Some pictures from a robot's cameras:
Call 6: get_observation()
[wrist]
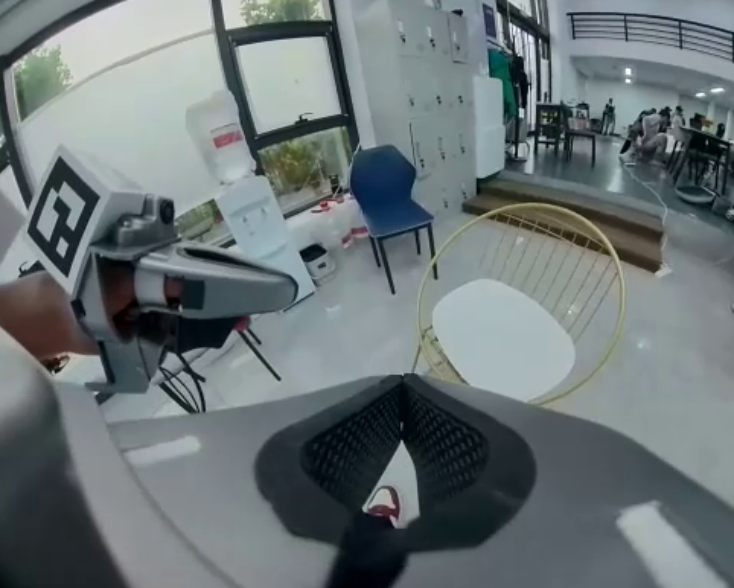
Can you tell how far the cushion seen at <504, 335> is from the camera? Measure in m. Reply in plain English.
Around 0.51 meters.
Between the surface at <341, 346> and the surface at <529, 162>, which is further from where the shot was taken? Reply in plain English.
The surface at <529, 162>.
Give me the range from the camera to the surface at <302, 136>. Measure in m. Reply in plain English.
The depth is 1.58 meters.
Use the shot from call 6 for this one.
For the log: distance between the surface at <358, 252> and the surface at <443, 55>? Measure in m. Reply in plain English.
Estimated: 1.68 meters.
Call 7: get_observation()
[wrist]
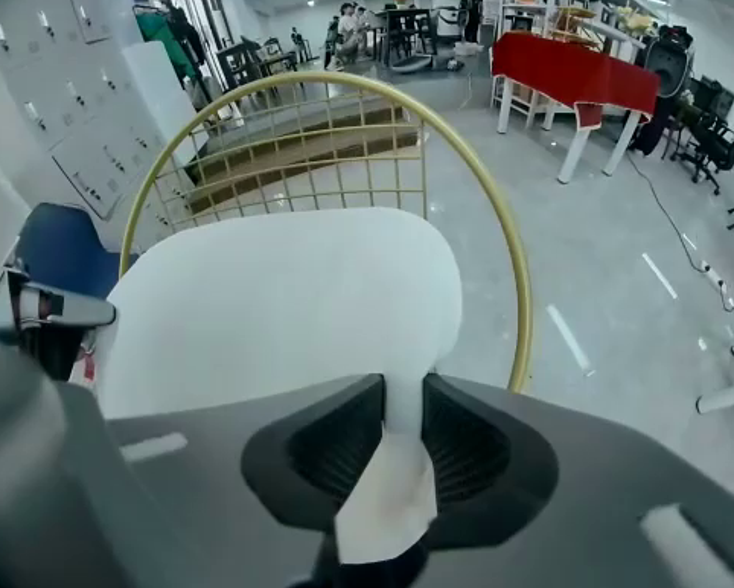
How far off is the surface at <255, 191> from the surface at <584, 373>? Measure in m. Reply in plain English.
Roughly 1.95 meters in a straight line.
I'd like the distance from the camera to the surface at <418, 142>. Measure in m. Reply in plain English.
It's roughly 1.35 meters from the lens.
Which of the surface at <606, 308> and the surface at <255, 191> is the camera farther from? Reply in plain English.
That would be the surface at <255, 191>.
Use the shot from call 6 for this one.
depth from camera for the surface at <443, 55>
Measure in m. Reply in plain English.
Around 1.10 meters.
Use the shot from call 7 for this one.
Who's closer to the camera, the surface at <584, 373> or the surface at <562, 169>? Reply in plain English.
The surface at <584, 373> is nearer.
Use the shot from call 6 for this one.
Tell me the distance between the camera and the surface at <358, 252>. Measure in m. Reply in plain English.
It's about 1.84 meters away.
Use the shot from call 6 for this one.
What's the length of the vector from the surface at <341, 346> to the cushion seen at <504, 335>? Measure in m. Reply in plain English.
Looks like 0.85 meters.
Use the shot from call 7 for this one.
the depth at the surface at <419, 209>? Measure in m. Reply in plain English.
About 1.03 meters.
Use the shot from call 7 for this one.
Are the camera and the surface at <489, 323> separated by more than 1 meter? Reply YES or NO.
NO
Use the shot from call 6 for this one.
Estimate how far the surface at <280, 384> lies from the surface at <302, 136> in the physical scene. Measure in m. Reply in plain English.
roughly 1.75 meters
